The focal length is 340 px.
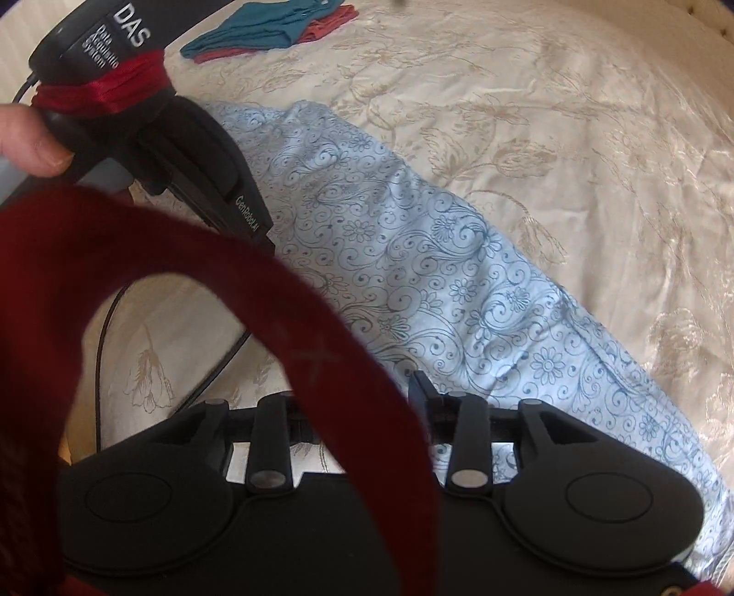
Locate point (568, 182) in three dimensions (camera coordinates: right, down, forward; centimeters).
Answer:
(16.9, -10.0, 24.3)

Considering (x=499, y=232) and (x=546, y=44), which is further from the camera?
(x=546, y=44)

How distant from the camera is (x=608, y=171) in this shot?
0.243 m

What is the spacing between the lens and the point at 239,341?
225mm

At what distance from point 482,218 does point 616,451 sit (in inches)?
7.54

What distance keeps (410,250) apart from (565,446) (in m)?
0.179

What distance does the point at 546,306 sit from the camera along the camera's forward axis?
19.9 centimetres

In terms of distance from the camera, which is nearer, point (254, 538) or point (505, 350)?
point (254, 538)

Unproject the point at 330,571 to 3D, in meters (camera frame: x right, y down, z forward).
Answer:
(-0.005, 0.038, 0.037)

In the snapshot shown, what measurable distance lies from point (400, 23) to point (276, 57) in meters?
0.237

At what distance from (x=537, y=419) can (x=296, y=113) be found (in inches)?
14.44

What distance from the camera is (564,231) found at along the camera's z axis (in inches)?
8.78

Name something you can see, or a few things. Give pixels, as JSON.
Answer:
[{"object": "black cable", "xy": [107, 322]}, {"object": "red strap", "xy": [230, 275]}]

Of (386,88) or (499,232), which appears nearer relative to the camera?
(499,232)

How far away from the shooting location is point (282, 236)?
0.251 metres

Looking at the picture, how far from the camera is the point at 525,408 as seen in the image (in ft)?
0.279

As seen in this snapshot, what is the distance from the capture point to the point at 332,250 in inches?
9.35

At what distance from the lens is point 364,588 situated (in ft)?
0.112
